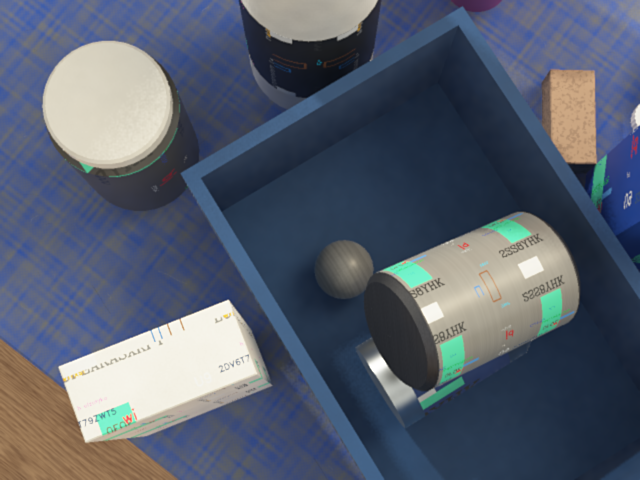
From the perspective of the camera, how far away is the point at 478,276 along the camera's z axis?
0.620 meters

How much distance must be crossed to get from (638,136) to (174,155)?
281 millimetres

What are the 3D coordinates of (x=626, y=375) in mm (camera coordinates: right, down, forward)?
(210, 93, 755)

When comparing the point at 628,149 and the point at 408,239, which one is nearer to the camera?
the point at 628,149

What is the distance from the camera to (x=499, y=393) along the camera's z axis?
75.3 centimetres

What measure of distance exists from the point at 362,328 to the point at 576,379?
5.92 inches

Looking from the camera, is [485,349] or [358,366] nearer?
[485,349]

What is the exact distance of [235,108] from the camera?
787 millimetres

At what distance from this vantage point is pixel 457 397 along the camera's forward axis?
75.2cm

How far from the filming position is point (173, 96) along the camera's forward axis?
66.4 centimetres

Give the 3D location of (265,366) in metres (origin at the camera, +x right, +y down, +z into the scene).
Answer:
(-0.038, 0.087, 0.758)

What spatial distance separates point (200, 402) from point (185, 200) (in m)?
0.208

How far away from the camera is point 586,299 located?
2.451 feet

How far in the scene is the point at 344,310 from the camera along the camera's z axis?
76.2 cm

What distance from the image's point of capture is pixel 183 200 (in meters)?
0.777

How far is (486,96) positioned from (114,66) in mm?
233

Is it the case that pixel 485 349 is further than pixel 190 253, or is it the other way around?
pixel 190 253
